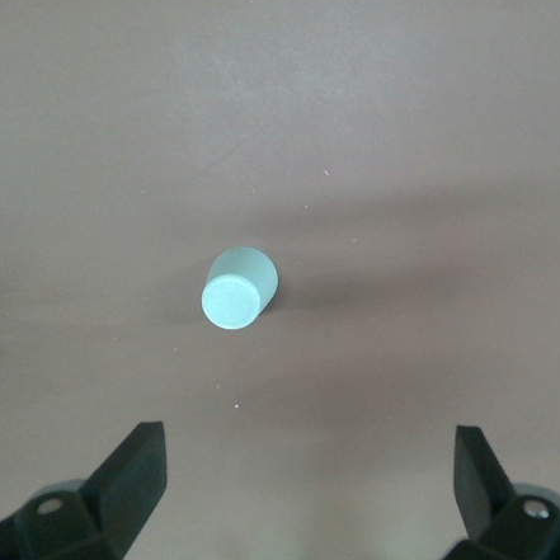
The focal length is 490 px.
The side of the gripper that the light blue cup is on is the left.
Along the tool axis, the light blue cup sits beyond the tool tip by 30.5 centimetres.
